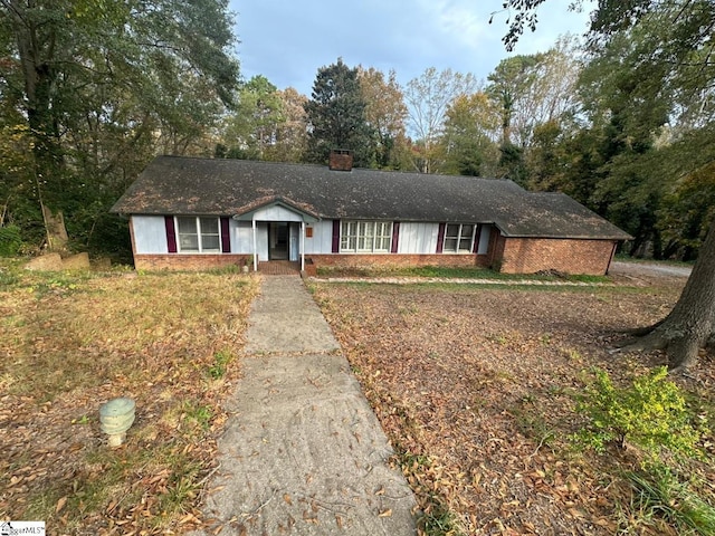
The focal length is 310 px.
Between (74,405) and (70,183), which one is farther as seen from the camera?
(70,183)

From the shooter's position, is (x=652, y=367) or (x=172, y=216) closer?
(x=652, y=367)

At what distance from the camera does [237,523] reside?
8.41 feet

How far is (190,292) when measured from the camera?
332 inches

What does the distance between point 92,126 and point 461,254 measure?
2063cm

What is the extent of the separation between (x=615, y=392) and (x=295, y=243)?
11806mm

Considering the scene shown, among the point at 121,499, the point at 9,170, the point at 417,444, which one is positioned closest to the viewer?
the point at 121,499

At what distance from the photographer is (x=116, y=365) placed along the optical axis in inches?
187

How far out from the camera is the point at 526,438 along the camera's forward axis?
3.70 metres

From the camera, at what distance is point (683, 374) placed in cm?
509

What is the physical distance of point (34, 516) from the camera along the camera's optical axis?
252 centimetres

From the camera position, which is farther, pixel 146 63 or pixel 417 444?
pixel 146 63

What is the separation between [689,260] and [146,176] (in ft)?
112

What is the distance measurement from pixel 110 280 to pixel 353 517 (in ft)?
32.9

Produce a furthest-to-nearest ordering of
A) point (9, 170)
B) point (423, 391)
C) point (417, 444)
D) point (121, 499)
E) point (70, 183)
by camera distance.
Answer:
1. point (70, 183)
2. point (9, 170)
3. point (423, 391)
4. point (417, 444)
5. point (121, 499)

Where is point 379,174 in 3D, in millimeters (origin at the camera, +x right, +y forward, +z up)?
(1234, 17516, 5285)

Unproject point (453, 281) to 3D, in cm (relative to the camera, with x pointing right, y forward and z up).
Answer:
(389, 1258, -57)

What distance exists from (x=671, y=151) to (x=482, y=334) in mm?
12290

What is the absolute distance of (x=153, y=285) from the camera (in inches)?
354

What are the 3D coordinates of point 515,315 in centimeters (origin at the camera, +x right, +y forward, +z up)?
(426, 834, -128)

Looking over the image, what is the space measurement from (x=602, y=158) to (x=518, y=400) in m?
23.7

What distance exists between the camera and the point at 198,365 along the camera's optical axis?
4.88 m

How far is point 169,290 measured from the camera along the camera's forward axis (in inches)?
331
